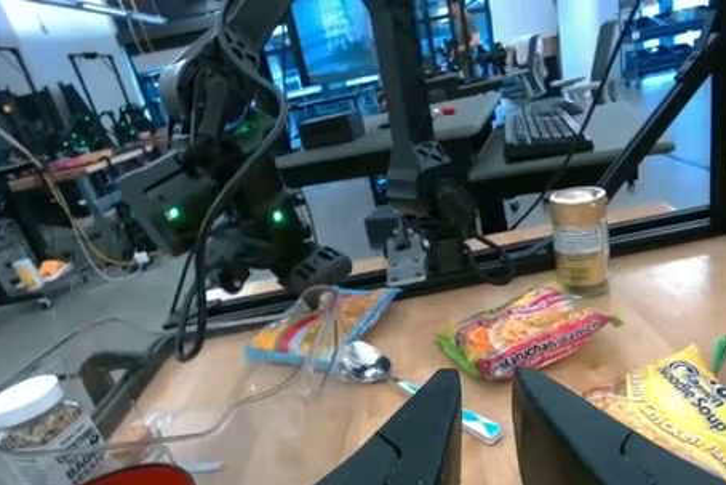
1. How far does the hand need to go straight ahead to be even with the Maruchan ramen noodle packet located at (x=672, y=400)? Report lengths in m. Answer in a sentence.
Along the gripper's pointing direction, the Maruchan ramen noodle packet located at (x=672, y=400) lies ahead of the fingertips by 0.185 m.
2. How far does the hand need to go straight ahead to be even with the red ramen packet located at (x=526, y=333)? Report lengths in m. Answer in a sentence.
Along the gripper's pointing direction, the red ramen packet located at (x=526, y=333) lies ahead of the fingertips by 0.316 m.
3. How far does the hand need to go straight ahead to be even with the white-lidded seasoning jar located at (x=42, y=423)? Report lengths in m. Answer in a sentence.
Along the gripper's pointing direction, the white-lidded seasoning jar located at (x=42, y=423) lies ahead of the fingertips by 0.204 m.
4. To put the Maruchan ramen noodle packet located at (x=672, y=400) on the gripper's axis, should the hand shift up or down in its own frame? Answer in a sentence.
In the gripper frame, the vertical direction toward the Maruchan ramen noodle packet located at (x=672, y=400) is down.
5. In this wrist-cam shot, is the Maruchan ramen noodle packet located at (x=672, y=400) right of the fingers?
yes
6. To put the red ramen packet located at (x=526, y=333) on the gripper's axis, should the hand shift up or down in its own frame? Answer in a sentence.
To aim directly at the red ramen packet located at (x=526, y=333), the end effector must shift, in its own frame, down.
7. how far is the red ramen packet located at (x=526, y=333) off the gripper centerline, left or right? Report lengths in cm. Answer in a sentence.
In the left-right direction, the red ramen packet located at (x=526, y=333) is displaced from the claw by 7.1 cm right.
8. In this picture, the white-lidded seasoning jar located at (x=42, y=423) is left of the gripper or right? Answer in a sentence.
Measured against the claw, the white-lidded seasoning jar located at (x=42, y=423) lies left.
